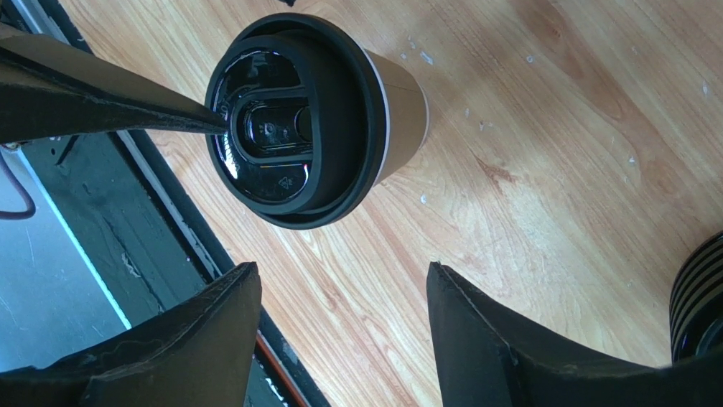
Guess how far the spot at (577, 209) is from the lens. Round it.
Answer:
approximately 24 centimetres
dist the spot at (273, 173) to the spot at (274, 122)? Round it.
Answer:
approximately 2 centimetres
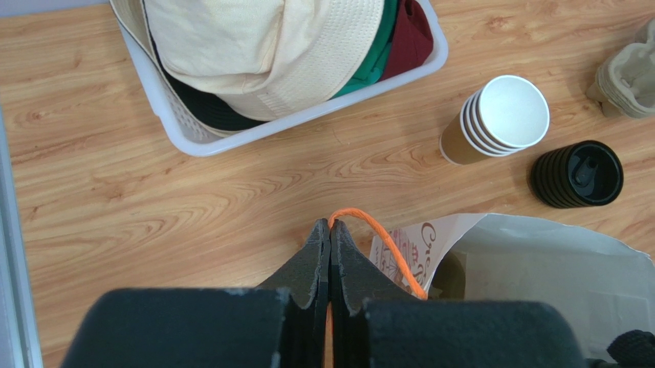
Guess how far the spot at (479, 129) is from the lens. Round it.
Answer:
approximately 38 centimetres
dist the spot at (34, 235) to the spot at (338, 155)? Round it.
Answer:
approximately 39 centimetres
